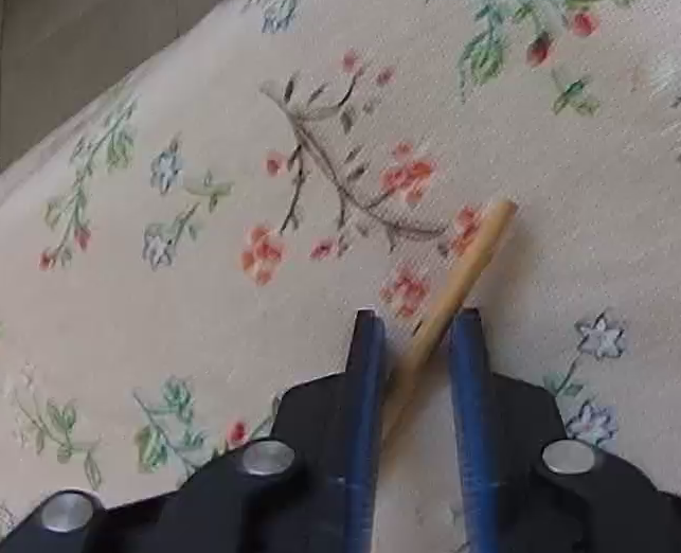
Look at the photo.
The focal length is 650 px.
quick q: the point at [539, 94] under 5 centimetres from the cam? No
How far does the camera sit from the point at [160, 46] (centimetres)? About 54.3 centimetres
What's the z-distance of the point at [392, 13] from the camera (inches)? About 5.0 inches
